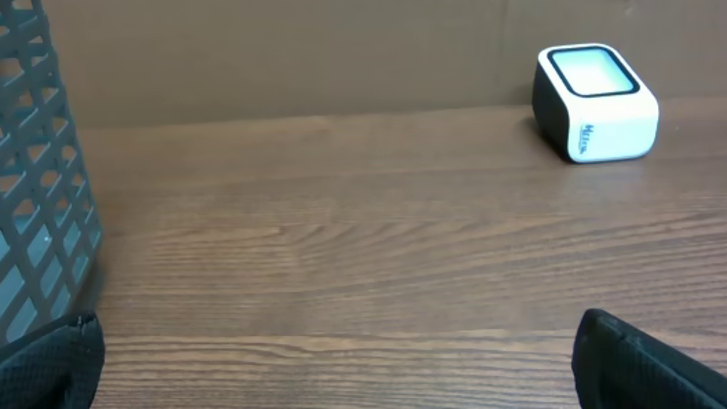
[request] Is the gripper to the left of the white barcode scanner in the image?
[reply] Yes.
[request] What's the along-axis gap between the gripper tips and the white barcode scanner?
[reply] 359 mm.
